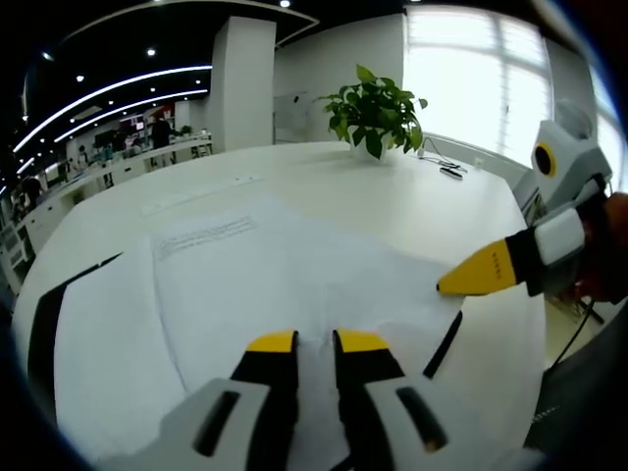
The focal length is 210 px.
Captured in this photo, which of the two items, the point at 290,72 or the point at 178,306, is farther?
the point at 290,72

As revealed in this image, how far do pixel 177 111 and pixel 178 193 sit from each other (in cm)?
678.1

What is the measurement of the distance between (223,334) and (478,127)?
236.3 centimetres

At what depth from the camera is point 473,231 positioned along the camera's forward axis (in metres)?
0.275

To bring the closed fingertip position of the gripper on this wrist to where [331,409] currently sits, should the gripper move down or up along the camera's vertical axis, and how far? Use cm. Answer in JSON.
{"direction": "down", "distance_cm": 2.6}

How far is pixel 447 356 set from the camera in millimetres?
108

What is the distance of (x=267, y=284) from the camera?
0.529 ft

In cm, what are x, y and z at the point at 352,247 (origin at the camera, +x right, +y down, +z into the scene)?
(3.7, 1.3, 20.9)

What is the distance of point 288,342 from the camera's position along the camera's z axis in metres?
0.086

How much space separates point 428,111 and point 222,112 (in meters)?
2.413

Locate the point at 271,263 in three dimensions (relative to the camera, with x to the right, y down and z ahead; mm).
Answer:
(-41, 26, 184)

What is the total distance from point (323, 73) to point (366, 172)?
283.6 cm

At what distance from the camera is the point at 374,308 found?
0.441 feet

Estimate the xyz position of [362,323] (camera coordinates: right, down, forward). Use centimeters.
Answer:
(3.1, 5.8, 12.6)

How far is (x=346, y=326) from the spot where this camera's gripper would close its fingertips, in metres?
0.019

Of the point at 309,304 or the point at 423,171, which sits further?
the point at 423,171

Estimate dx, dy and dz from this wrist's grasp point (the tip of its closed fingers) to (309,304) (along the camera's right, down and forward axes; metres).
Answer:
(-0.008, -0.008, 0.028)

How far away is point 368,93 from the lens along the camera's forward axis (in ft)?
1.863

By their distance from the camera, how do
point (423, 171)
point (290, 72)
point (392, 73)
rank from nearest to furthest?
point (423, 171)
point (392, 73)
point (290, 72)

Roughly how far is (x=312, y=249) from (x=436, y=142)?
2.200 meters

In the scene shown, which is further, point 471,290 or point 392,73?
point 392,73

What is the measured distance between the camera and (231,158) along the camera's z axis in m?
0.727

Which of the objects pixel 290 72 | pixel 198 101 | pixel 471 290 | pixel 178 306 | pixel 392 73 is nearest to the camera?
pixel 471 290

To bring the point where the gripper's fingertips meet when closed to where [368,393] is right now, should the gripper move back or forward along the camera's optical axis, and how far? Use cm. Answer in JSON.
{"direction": "back", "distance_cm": 6.5}

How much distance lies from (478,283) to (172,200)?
48.2 centimetres

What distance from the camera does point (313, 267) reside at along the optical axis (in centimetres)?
18.1

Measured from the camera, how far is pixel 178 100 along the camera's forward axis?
13.888 feet
